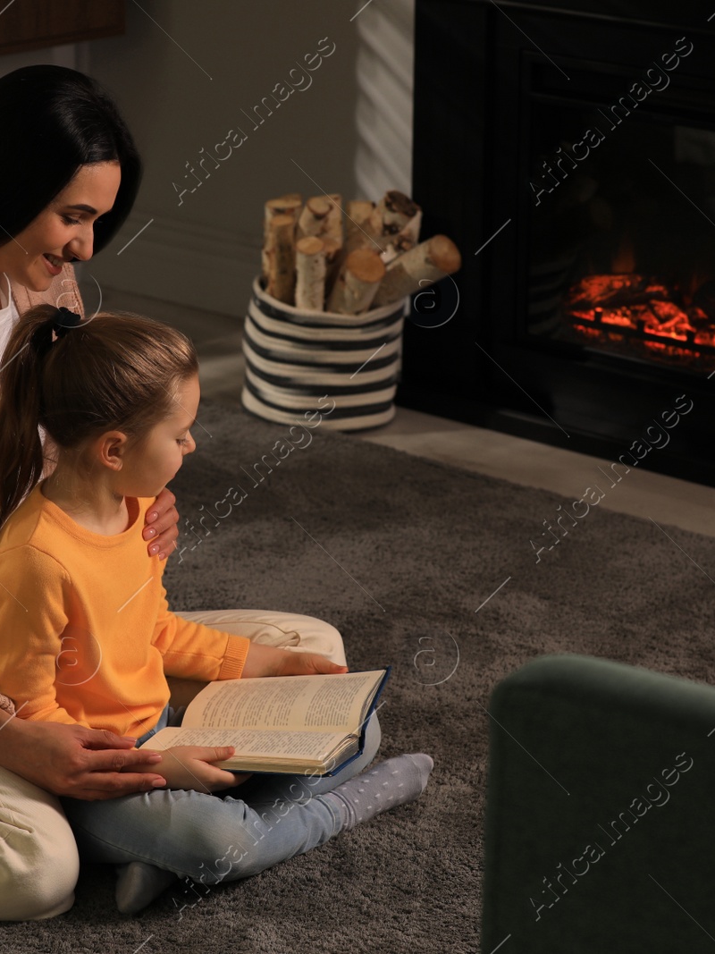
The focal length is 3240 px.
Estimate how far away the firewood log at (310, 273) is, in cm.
619.1
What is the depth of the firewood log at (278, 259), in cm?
636.3
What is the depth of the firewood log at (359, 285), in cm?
617.2
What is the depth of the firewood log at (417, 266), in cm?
625.0
